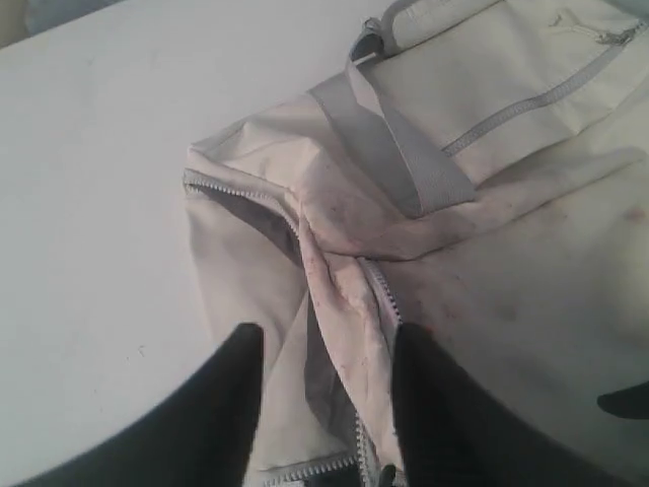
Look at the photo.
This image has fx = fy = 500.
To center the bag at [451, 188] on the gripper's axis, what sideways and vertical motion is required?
right: 8.1 cm, then down: 2.1 cm
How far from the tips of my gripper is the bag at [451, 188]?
approx. 22.5 cm
